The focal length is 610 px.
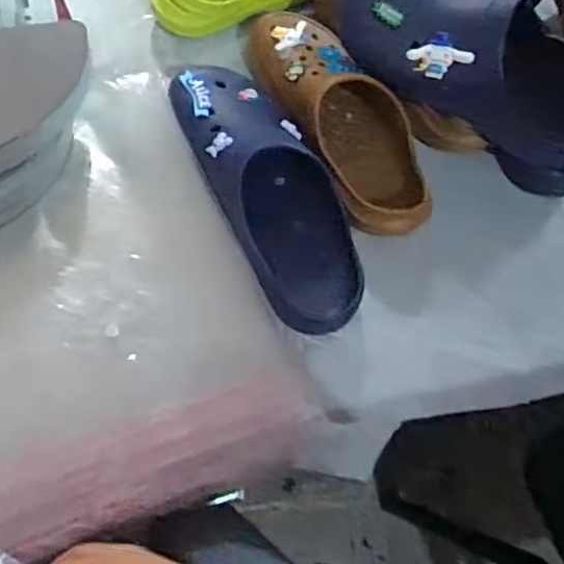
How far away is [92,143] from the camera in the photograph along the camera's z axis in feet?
2.059

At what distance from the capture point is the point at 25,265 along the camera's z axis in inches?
22.04

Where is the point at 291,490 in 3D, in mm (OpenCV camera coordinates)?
(-1, 332, 1151)

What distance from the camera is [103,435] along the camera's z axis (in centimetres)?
54.8

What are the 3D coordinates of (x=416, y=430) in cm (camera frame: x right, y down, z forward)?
(21.3, 23.7, 120.9)

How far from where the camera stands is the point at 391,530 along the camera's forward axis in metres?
1.146

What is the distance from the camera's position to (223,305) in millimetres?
582

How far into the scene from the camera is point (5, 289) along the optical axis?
54.6 centimetres

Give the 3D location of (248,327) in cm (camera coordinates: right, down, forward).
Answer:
(-3.6, 3.6, 58.0)

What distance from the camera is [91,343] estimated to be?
56.4cm

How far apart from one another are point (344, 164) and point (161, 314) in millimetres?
269

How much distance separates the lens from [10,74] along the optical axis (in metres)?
0.515

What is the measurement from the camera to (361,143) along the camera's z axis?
2.233 ft

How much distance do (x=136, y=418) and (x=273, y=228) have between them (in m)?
0.226

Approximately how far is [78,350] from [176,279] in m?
0.110
